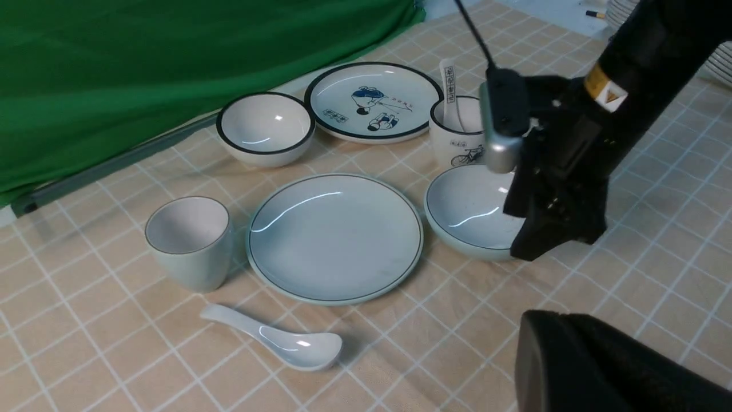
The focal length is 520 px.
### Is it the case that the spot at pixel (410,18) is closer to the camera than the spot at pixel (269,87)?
no

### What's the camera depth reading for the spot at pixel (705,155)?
65.5cm

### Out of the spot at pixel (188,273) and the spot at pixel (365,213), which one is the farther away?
the spot at pixel (365,213)

